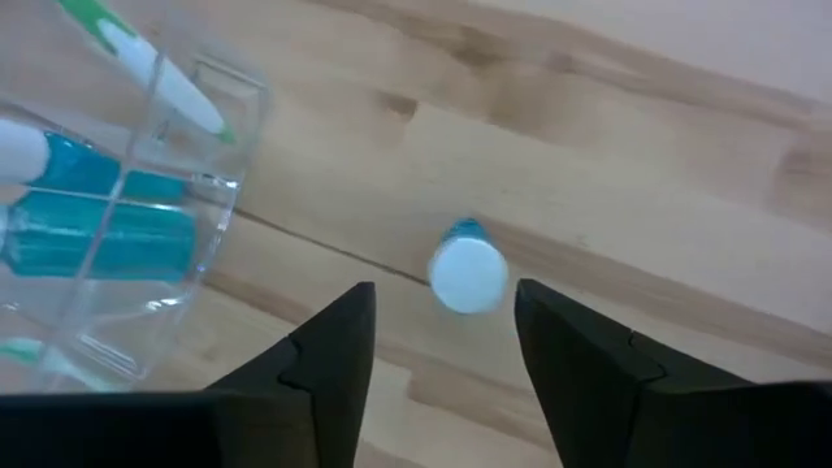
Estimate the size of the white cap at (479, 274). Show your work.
True size: about 2.3 cm
Endpoints: (429, 274), (507, 274)
Size in pixels = 507 - 429 = 78 px
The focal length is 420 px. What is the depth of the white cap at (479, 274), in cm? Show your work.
Distance from the camera = focal length * true size / size in pixels = 420 * 2.3 / 78 = 12.4 cm
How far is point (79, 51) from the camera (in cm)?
24.2
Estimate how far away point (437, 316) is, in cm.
21.3
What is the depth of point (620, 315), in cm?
20.1
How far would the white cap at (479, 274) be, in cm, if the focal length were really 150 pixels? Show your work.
Distance from the camera = focal length * true size / size in pixels = 150 * 2.3 / 78 = 4.4 cm
